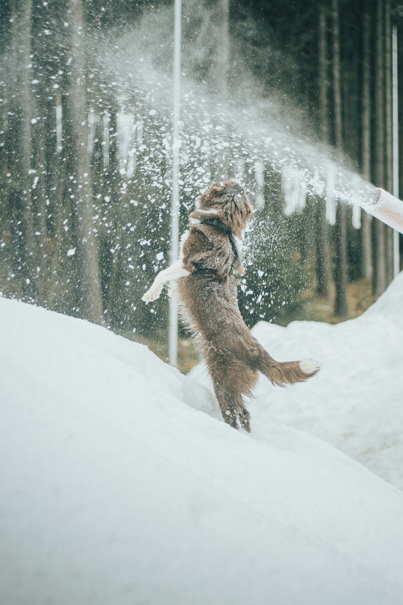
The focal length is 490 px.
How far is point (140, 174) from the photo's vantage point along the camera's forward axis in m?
9.29

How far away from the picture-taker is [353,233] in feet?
45.9

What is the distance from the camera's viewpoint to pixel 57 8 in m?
8.74

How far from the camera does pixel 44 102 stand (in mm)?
9117

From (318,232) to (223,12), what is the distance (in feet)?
18.1

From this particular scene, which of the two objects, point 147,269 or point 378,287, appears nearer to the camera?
point 147,269

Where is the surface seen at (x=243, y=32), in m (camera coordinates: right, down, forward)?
(0.92, -5.89, 10.51)

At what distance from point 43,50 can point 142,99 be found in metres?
1.95

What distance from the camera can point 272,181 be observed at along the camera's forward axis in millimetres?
9853

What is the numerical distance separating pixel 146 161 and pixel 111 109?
1113 mm

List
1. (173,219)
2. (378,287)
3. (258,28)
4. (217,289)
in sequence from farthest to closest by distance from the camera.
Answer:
(378,287), (258,28), (173,219), (217,289)

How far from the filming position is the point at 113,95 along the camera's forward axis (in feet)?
29.2

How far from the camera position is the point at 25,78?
29.4ft

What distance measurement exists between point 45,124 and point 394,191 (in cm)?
886

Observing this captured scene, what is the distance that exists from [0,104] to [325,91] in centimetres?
776

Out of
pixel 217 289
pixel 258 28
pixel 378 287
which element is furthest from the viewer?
pixel 378 287

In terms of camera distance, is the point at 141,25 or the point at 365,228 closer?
the point at 141,25

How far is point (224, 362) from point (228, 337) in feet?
0.65

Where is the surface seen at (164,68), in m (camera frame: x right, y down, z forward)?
(-0.66, -4.17, 8.64)

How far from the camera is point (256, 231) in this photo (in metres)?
9.27

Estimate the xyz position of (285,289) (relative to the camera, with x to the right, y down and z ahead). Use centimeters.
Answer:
(194, -31, 1113)

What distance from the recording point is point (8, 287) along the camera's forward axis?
8.47 m

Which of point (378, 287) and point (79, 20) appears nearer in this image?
point (79, 20)
